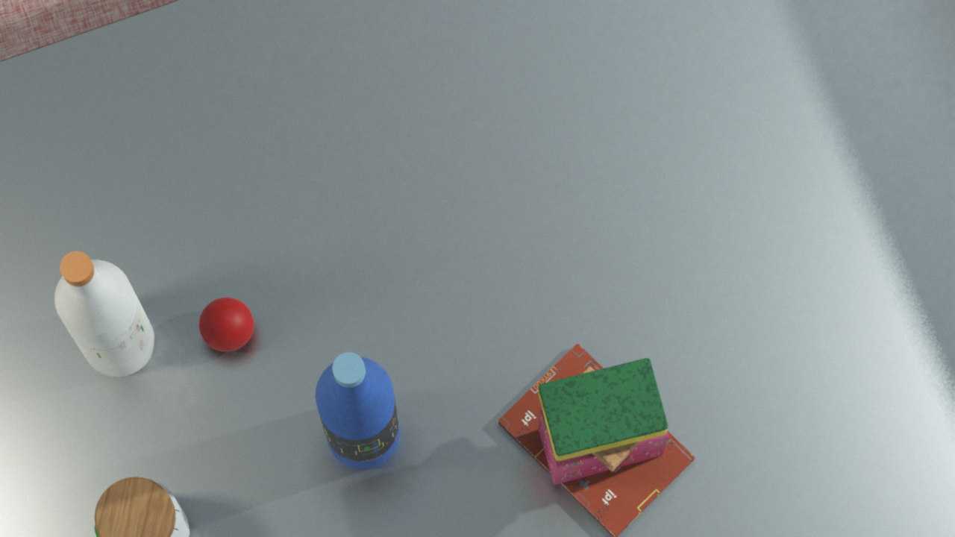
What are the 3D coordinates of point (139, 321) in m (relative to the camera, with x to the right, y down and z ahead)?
(-0.339, 0.054, 2.669)

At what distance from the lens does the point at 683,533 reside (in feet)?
8.955

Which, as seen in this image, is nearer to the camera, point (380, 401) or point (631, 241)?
point (380, 401)

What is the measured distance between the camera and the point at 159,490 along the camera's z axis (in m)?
2.628

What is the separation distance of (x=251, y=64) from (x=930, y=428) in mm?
817

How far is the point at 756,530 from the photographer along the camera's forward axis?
2.730 m

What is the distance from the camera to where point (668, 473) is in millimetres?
2729

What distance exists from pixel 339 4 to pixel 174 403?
47.1 cm

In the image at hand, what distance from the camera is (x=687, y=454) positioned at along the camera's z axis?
2.735 m

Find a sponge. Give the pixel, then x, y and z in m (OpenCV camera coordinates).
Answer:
(603, 409), at (0.122, 0.138, 2.589)

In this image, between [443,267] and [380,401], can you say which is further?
[443,267]

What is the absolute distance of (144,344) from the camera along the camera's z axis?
107.29 inches

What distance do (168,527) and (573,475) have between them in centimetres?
41.2

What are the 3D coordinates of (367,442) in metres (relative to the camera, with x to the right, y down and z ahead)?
(-0.108, 0.172, 2.622)

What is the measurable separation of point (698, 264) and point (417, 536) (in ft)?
1.355

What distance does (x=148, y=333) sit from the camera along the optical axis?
107.41 inches

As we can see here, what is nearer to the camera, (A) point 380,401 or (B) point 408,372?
(A) point 380,401

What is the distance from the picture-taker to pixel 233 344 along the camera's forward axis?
2.742 m
